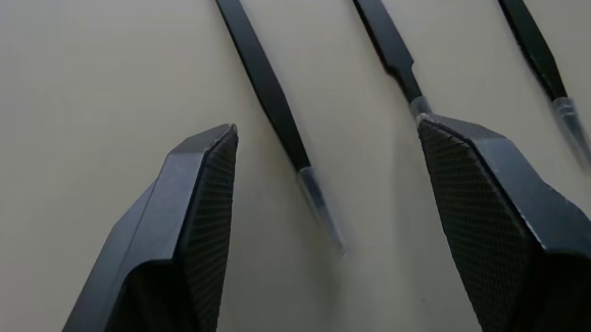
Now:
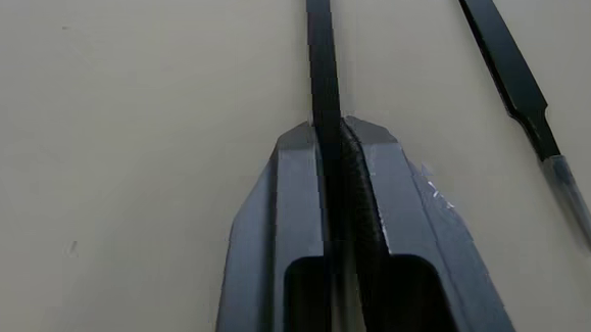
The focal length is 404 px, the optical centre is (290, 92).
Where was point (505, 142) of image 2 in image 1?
[383, 94]
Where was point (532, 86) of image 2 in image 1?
[404, 49]
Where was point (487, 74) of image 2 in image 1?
[368, 43]
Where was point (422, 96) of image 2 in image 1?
[312, 62]
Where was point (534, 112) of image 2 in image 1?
[403, 68]
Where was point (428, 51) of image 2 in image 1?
[318, 27]
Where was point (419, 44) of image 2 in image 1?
[310, 22]
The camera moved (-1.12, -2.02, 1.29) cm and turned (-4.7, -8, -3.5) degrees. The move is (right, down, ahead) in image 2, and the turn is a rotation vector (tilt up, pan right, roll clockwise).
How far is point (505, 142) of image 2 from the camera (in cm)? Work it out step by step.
In image 1: (383, 94)
Lens distortion: small
With the camera's turn undone = (383, 94) rotated by (4.7, 8, 3.5) degrees = (446, 68)
Parallax in y = 68 - 142 = -74 px
Pixels from centre = 68 - 92 = -24 px
Depth = (focal length * move down - pixels from centre * move ahead) / parallax = (404 * (-2.02) - (-24) * 1.29) / (-74) = (-816.08 - (-30.96)) / (-74) = -785.12 / (-74) = 10.6 cm
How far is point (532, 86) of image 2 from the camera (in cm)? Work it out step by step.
In image 1: (404, 49)
Lens distortion: small
With the camera's turn undone = (404, 49) rotated by (4.7, 8, 3.5) degrees = (473, 21)
Parallax in y = 21 - 86 = -65 px
Pixels from centre = 21 - 92 = -71 px
Depth = (focal length * move down - pixels from centre * move ahead) / parallax = (404 * (-2.02) - (-71) * 1.29) / (-65) = (-816.08 - (-91.59)) / (-65) = -724.49 / (-65) = 11.1 cm
